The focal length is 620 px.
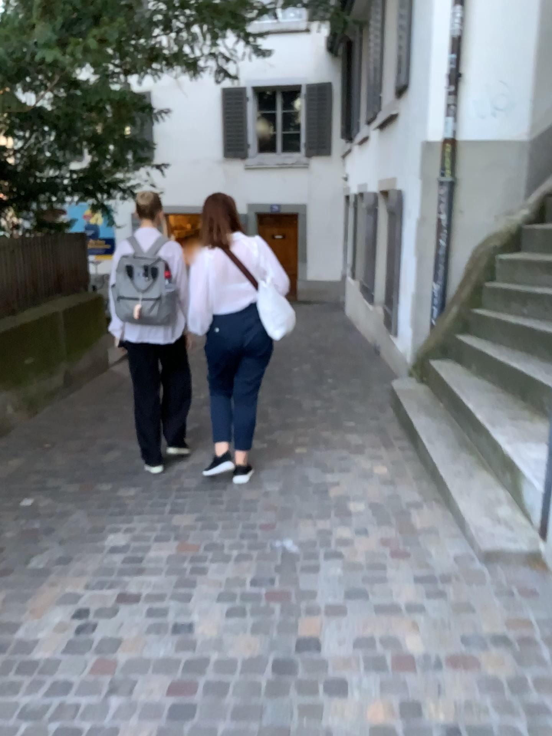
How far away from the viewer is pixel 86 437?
15.4 ft

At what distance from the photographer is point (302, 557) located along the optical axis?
2803 mm

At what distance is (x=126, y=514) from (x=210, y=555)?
0.69 m

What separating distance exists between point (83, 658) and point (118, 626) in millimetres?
190

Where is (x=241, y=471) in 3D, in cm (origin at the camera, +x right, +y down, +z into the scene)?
(-20, 67, 374)

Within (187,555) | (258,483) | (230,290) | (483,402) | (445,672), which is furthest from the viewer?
(483,402)

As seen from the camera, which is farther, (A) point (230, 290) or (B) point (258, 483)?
(B) point (258, 483)

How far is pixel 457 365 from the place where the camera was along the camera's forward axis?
4.87 meters

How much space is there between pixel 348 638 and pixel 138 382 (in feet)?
7.13

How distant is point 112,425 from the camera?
497 centimetres

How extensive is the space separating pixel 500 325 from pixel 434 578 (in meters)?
2.62

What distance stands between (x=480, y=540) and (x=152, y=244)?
237cm

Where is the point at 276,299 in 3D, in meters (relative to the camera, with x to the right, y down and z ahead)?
(0.01, -0.34, 3.43)

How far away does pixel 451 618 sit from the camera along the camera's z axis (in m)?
2.31

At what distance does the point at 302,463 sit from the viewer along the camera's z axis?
4.00 m

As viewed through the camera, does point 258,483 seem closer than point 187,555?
No

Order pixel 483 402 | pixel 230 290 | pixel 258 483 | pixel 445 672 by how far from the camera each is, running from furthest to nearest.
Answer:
pixel 483 402
pixel 258 483
pixel 230 290
pixel 445 672

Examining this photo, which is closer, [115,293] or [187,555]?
[187,555]

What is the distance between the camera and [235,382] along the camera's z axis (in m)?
3.64

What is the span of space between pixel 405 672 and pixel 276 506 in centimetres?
142

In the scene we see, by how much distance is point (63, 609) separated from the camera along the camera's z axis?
97.9 inches

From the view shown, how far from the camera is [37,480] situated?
12.8 feet

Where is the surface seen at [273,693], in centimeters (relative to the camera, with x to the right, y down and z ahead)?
(-1, 106, 198)
